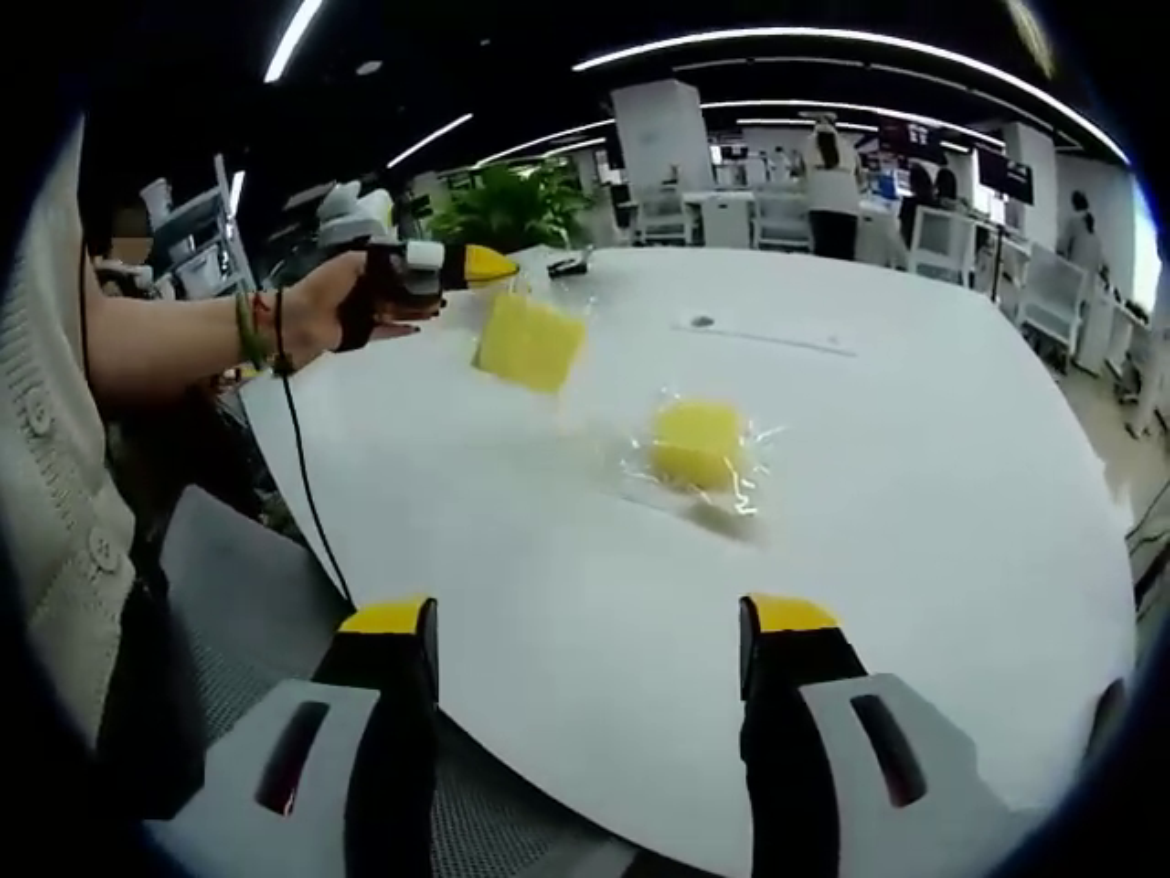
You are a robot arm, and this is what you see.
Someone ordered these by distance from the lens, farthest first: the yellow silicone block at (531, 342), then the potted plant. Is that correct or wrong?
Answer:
Wrong.
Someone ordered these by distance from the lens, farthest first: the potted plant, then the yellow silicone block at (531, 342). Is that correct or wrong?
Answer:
Correct.
